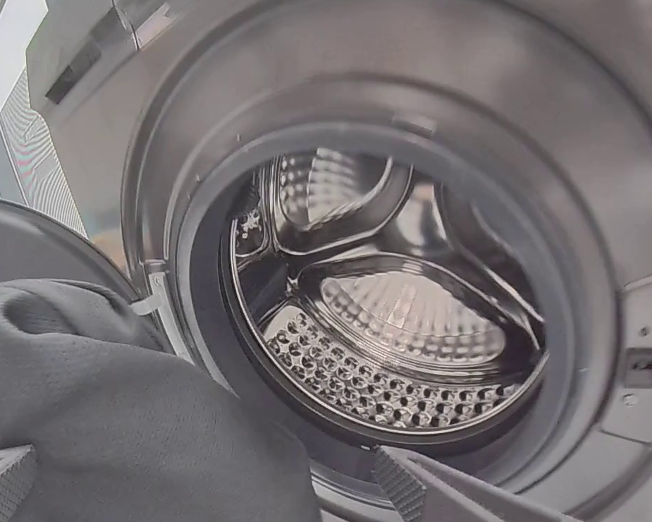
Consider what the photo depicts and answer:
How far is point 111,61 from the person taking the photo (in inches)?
9.44

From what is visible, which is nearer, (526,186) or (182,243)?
(526,186)

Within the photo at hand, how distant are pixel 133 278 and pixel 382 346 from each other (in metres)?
0.376

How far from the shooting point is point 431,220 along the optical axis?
0.488 m

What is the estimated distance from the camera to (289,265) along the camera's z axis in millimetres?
635

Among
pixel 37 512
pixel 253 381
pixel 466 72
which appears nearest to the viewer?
pixel 37 512

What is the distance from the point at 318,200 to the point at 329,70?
1.234 ft

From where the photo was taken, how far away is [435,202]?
0.472 m

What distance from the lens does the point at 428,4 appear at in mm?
155

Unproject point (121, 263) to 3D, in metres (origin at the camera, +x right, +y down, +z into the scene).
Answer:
(-0.218, 0.002, 0.354)

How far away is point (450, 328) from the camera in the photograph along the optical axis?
539 mm

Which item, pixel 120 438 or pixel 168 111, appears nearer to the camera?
pixel 120 438

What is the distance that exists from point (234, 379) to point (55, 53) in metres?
0.378

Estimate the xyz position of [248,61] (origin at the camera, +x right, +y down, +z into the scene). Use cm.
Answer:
(-4.1, -12.3, 20.7)

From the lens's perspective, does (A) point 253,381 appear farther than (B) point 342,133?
Yes

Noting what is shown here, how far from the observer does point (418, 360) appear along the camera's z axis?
0.549 metres

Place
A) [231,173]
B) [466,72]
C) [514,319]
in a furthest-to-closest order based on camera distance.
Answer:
1. [514,319]
2. [231,173]
3. [466,72]

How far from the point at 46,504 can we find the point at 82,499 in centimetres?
1.2

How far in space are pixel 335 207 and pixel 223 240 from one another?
0.788 feet

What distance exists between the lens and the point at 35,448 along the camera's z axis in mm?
77

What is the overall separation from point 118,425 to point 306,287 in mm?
553

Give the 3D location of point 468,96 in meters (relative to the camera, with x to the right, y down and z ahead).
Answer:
(0.072, -0.077, 0.172)

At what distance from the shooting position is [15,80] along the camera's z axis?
141.8 cm
